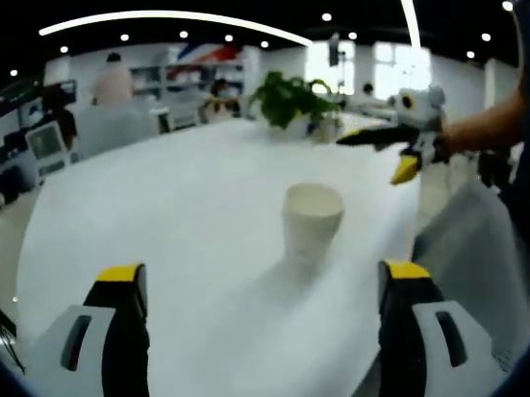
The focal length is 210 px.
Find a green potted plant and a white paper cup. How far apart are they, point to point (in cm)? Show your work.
Green potted plant: at (286, 99), depth ≈ 75.1 cm
White paper cup: at (314, 210), depth ≈ 20.5 cm
Gap across the image ≈ 34.1 cm
Depth gap = 75.1 − 20.5 = 54.6 cm
Distance = √(gap across the image² + depth gap²) = √(34.1² + 54.6²) = 64.4 cm
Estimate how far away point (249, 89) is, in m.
6.294
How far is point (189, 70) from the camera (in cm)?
485.4
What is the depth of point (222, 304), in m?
0.214
